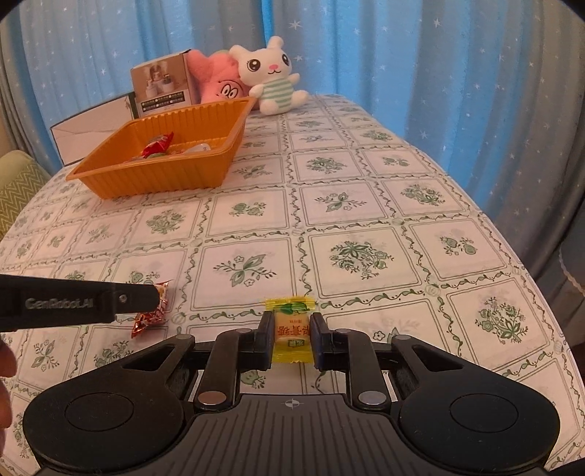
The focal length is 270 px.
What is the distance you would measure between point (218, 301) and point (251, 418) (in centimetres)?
16.6

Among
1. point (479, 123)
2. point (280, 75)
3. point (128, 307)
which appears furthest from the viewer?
point (479, 123)

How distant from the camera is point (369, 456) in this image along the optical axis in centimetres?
3.9

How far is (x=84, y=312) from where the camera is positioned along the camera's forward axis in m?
0.089

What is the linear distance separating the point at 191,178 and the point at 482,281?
1.110ft

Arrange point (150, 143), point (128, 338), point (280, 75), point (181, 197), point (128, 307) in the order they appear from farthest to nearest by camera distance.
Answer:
point (280, 75)
point (150, 143)
point (181, 197)
point (128, 338)
point (128, 307)

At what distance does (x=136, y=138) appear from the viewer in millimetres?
439

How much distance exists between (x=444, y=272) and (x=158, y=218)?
1.016 ft

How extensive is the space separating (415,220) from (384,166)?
12.2 cm

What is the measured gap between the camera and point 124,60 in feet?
2.132

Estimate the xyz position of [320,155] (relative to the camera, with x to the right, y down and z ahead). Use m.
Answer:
(0.042, -0.141, 0.376)

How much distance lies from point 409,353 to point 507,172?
1.083 meters

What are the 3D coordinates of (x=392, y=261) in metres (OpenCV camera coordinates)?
(0.086, 0.007, 0.224)

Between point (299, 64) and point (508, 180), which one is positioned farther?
point (508, 180)

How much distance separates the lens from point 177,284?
223mm

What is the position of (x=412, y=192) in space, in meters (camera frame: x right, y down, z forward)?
(0.143, -0.073, 0.298)

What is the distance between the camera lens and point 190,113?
41.8cm

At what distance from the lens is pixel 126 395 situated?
0.051m

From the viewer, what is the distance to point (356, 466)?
37 millimetres

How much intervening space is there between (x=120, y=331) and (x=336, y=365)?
188mm

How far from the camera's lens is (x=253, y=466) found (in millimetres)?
37

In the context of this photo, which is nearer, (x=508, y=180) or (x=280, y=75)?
(x=280, y=75)

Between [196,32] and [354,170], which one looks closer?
[354,170]
